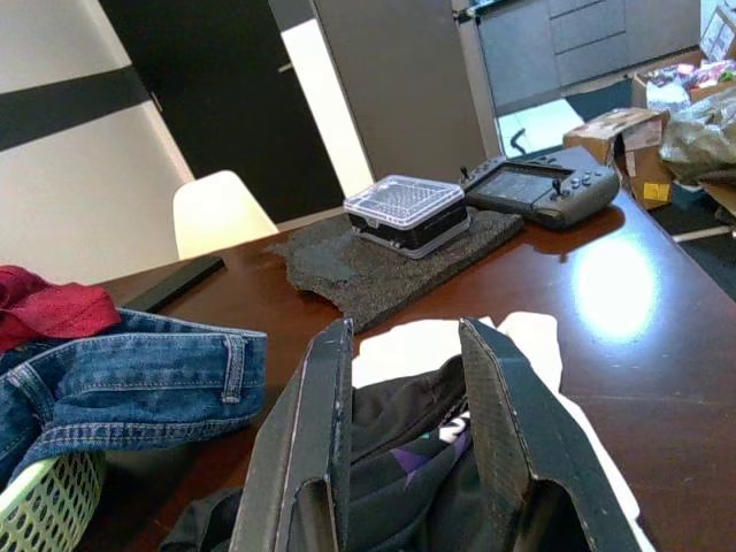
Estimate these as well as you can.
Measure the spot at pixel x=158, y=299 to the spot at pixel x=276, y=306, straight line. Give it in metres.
~0.260 m
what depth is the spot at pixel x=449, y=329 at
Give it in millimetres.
~368 mm
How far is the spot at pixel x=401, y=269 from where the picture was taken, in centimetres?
~52.3 cm
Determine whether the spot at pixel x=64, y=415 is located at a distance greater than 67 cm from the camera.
nope
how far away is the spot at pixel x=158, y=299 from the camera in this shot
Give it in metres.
~0.742 m
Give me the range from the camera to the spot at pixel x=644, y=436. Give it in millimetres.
~272 mm
